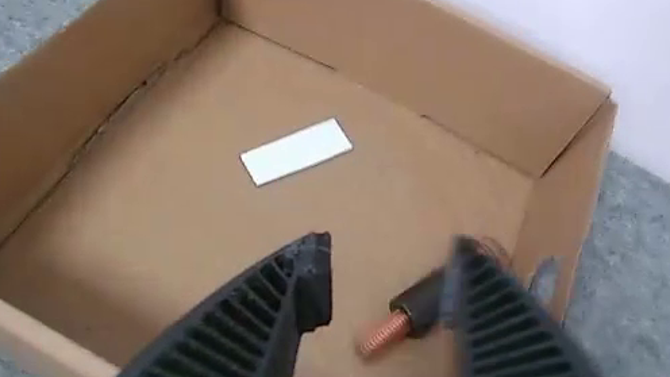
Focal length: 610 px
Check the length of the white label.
2.0 inches
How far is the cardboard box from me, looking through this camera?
11.3 inches
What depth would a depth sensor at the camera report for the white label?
10.9 inches
